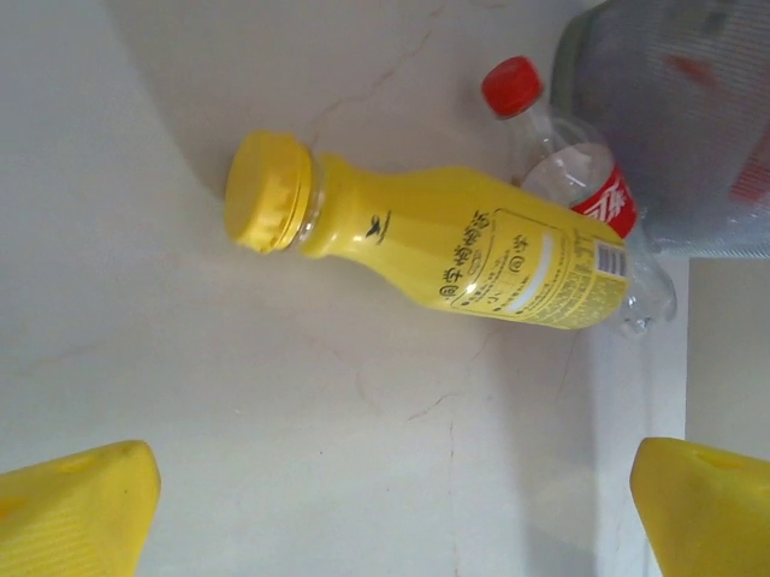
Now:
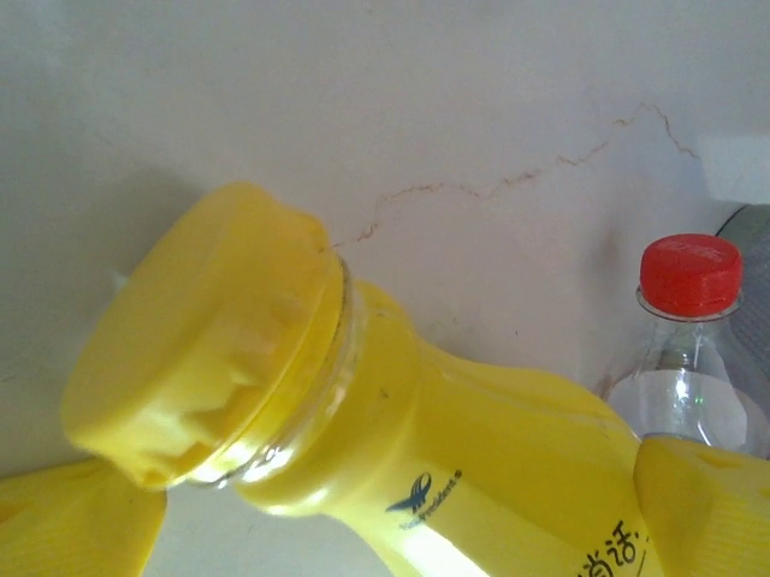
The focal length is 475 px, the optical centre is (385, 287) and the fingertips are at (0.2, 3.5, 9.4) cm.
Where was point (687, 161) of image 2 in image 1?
[498, 12]
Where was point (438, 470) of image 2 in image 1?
[380, 212]
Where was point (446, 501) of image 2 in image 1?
[390, 225]
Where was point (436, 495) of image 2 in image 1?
[384, 224]
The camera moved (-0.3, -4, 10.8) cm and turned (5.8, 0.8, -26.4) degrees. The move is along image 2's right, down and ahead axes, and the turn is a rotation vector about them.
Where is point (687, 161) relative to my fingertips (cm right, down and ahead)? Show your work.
In image 1: (498, 12)
Lens distortion: small
Corrected for the turn = (498, 12) rotated by (-5.8, -0.8, 26.4) degrees = (581, 144)
Disparity in x = 581 - 687 = -106 px
Pixels from centre = 581 - 385 = 196 px
Depth = (focal length * move right - pixels from centre * move ahead) / disparity = (475 * (-0.3) - 196 * 10.8) / (-106) = (-142.5 - 2116.8) / (-106) = -2259.3 / (-106) = 21.3 cm
Right of the camera: about 13.7 cm
Down from the camera: about -5.7 cm
From the fingertips = (right, down, depth) - fingertips = (13.7, -5.7, 21.3) - (0.2, 3.5, 9.4) = (13.5, -9.2, 11.9) cm
Between the fingers? no
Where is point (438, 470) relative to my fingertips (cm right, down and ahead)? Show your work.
In image 1: (380, 212)
Lens distortion: small
Corrected for the turn = (380, 212) rotated by (-5.8, -0.8, 26.4) degrees = (396, 263)
Disparity in y = 263 - 470 = -207 px
Pixels from centre = 263 - 287 = -24 px
Depth = (focal length * move down - pixels from centre * move ahead) / disparity = (475 * (-4) - (-24) * 10.8) / (-207) = (-1900 - (-259.2)) / (-207) = -1640.8 / (-207) = 7.9 cm
Right of the camera = (x - centre x) * depth / focal length = (438 - 385) * 7.9 / 475 = 0.9 cm
Down from the camera = (y - centre y) * depth / focal length = (470 - 287) * 7.9 / 475 = 3.0 cm
From the fingertips = (right, down, depth) - fingertips = (0.9, 3.0, 7.9) - (0.2, 3.5, 9.4) = (0.7, -0.5, -1.5) cm
Between the fingers? yes
